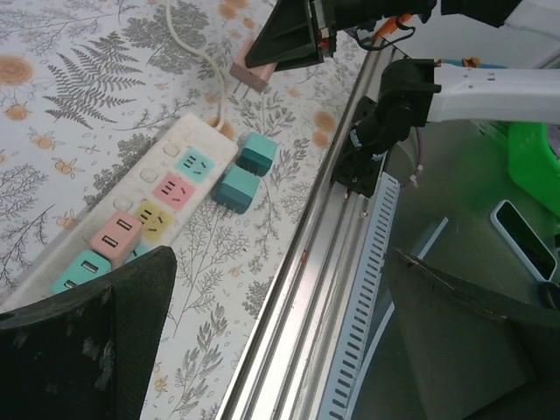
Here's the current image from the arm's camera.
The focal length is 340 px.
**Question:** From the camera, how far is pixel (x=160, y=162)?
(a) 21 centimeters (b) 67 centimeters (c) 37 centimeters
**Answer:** (c)

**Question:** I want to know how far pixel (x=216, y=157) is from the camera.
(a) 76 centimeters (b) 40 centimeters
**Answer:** (b)

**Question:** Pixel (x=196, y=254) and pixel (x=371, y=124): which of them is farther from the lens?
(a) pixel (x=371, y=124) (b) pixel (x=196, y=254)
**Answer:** (a)

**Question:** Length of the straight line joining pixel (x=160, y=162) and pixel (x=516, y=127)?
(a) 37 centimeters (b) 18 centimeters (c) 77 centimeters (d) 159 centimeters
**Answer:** (c)

